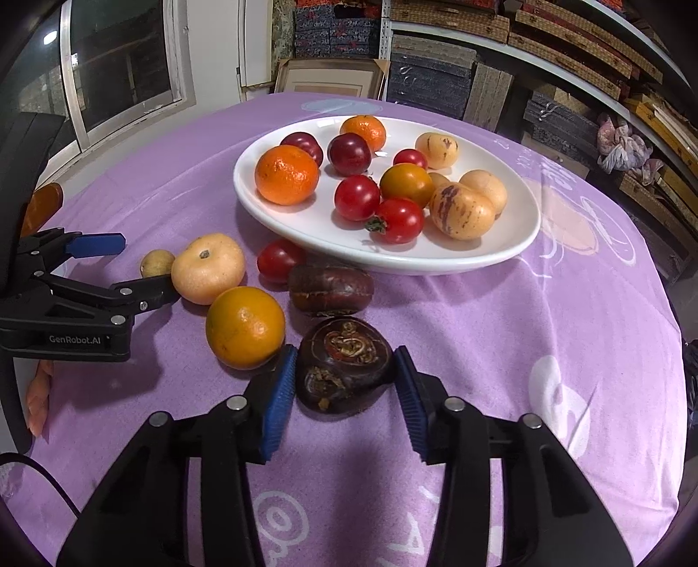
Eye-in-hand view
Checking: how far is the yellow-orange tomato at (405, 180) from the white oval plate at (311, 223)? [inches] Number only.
3
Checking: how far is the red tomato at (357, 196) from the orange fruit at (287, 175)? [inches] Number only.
2
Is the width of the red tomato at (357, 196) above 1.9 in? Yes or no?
No
